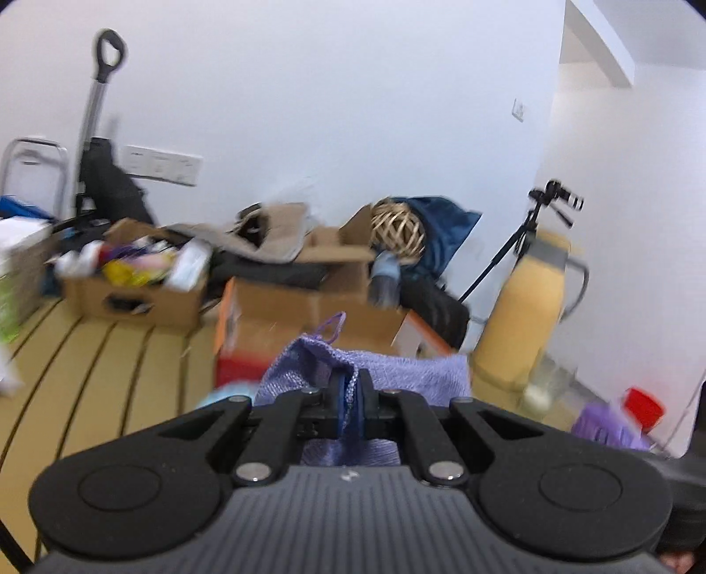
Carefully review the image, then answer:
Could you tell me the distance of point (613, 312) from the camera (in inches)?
64.11

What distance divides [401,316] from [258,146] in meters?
0.686

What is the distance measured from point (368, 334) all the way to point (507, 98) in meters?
1.255

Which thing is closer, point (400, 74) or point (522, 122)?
point (400, 74)

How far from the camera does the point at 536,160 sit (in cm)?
132.4

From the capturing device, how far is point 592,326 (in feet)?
5.793

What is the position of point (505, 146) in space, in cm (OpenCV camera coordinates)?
(67.5, -64.7, 122.5)

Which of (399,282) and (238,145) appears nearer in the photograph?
(399,282)

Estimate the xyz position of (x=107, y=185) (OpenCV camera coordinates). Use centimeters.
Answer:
(-57.5, -25.8, 59.1)

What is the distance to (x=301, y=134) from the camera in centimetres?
93.7

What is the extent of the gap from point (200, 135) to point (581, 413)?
1.147m

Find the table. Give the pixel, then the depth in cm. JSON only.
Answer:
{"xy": [110, 353], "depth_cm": 32.6}

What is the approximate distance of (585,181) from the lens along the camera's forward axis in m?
1.881

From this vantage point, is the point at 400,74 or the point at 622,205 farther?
the point at 622,205

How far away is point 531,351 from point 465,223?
23.42 inches

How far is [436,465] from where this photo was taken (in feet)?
0.200

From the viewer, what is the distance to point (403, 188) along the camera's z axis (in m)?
1.131

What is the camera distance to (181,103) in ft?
2.509
